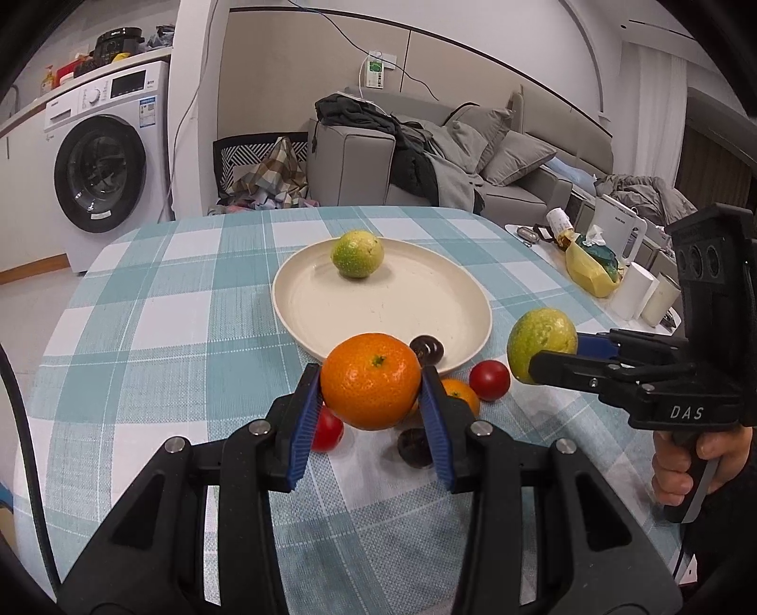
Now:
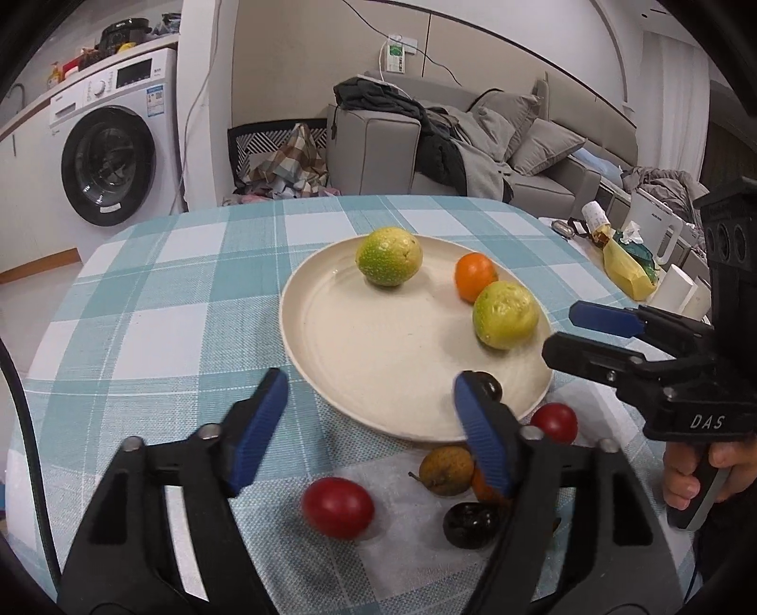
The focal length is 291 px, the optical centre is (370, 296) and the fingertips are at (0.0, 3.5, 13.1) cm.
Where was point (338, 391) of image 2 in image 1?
[322, 352]
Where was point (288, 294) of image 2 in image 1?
[277, 283]
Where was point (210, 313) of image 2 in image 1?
[214, 298]
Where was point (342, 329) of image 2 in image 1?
[320, 307]
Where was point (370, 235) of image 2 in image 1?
[342, 237]
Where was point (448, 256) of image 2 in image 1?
[408, 254]
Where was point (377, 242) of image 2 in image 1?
[347, 242]
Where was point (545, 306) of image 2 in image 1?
[492, 295]
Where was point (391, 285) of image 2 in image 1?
[359, 276]
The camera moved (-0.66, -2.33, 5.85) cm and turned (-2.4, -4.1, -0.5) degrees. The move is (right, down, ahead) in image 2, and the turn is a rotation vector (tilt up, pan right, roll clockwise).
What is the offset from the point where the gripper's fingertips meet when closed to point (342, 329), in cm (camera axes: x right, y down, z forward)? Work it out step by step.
Match in image 1: (320, 307)
Lens distortion: small
Corrected for the turn = (320, 307) rotated by (2.4, 4.1, 0.5) degrees = (341, 294)
Shift in y = 294 − 329 = -35 px
Pixels from centre = 294 − 296 = -2 px
Depth = (focal length × move down − pixels from centre × move ahead) / shift = (291 × (-2.33) − (-2) × 5.85) / (-35) = (-678.03 − (-11.7)) / (-35) = -666.33 / (-35) = 19.0 cm
Right of the camera = (x − centre x) × depth / focal length = (342 − 370) × 19.0 / 291 = -1.8 cm
Down from the camera = (y − centre y) × depth / focal length = (329 − 296) × 19.0 / 291 = 2.2 cm
From the fingertips = (right, down, depth) − fingertips = (-1.8, 2.2, 19.0) − (0.0, 3.5, 13.1) = (-1.8, -1.3, 5.9) cm
Between the fingers? no
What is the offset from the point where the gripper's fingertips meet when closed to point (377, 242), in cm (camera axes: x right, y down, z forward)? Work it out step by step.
Match in image 1: (347, 242)
Lens distortion: small
Corrected for the turn = (347, 242) rotated by (2.4, 4.1, 0.5) degrees = (368, 229)
Shift in y = 229 − 242 = -13 px
Pixels from centre = 229 − 296 = -67 px
Depth = (focal length × move down − pixels from centre × move ahead) / shift = (291 × (-2.33) − (-67) × 5.85) / (-13) = (-678.03 − (-391.95)) / (-13) = -286.08 / (-13) = 22.0 cm
Right of the camera = (x − centre x) × depth / focal length = (377 − 370) × 22.0 / 291 = 0.5 cm
Down from the camera = (y − centre y) × depth / focal length = (242 − 296) × 22.0 / 291 = -4.1 cm
From the fingertips = (right, down, depth) − fingertips = (0.5, -4.1, 22.0) − (0.0, 3.5, 13.1) = (0.5, -7.6, 8.9) cm
Between the fingers? no
